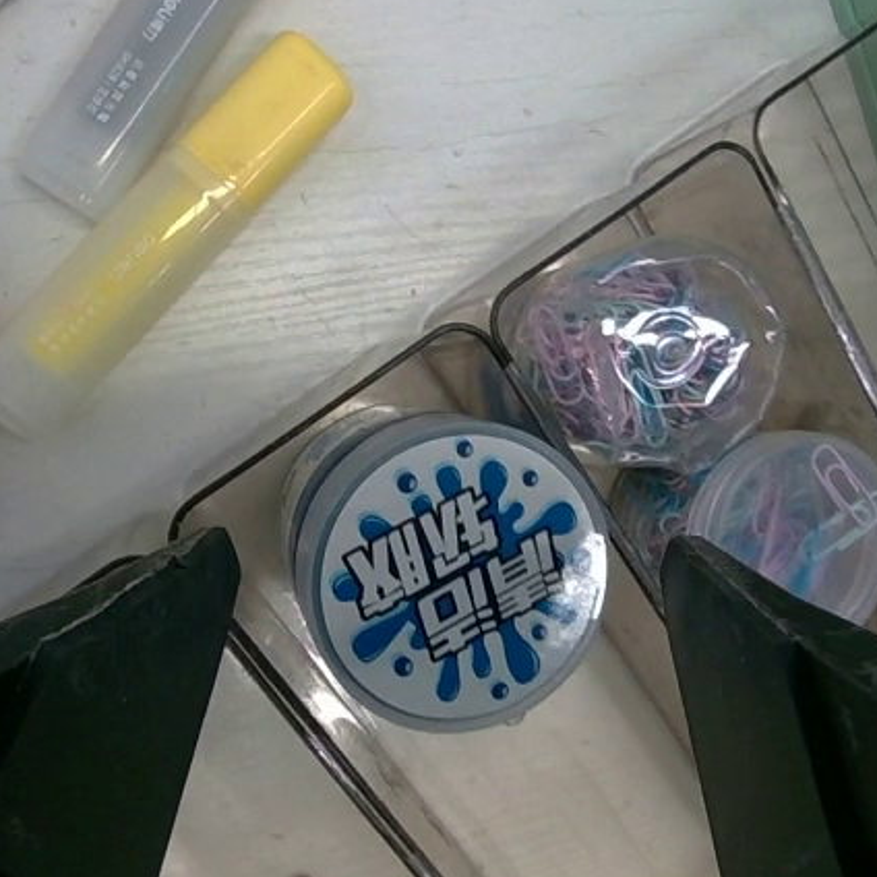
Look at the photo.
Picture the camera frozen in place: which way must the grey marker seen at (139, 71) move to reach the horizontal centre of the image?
right
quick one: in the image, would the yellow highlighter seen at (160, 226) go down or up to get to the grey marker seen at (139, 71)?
up
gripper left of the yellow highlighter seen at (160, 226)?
No.
